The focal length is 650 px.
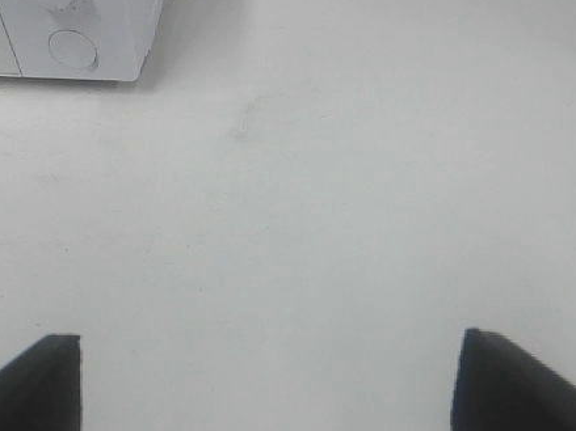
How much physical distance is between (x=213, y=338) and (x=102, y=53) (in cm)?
23.9

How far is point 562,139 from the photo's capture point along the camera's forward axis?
0.505 meters

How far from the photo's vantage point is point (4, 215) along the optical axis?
0.436 metres

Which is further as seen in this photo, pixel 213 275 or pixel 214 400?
pixel 213 275

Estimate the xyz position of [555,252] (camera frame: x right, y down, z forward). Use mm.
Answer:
(173, 24, 432)

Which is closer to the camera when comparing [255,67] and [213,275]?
[213,275]

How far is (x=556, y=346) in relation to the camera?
1.269 feet

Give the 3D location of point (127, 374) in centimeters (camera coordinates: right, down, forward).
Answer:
(-8.9, 8.8, 36.4)

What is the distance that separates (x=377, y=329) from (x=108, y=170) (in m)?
0.221

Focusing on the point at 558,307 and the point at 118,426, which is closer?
the point at 118,426

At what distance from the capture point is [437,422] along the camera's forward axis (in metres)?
0.353

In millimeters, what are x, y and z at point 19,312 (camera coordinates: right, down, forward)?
(-160, 58, 387)

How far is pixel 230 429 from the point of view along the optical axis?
0.346 metres

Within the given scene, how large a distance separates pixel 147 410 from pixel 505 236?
0.829 ft

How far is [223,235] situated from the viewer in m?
0.431

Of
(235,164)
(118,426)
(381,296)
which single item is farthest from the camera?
(235,164)

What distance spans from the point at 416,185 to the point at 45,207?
0.845ft

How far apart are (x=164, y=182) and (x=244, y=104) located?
102 mm

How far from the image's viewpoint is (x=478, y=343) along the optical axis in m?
0.114

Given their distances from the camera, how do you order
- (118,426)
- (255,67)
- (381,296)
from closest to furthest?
(118,426) < (381,296) < (255,67)

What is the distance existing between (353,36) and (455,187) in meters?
0.191

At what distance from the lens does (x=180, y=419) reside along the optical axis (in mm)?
348

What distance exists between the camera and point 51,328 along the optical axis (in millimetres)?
381
